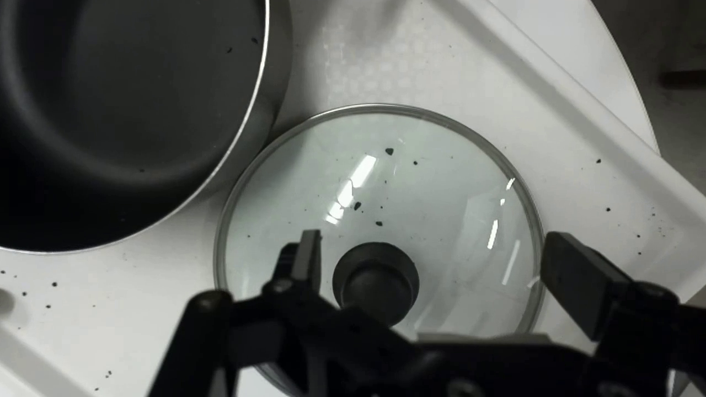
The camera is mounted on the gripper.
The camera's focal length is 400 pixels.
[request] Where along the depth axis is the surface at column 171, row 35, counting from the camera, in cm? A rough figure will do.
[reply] About 30 centimetres from the camera.
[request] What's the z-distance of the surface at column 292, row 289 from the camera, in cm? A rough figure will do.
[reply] 11 centimetres or so.
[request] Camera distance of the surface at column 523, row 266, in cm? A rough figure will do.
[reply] Depth: 31 centimetres.
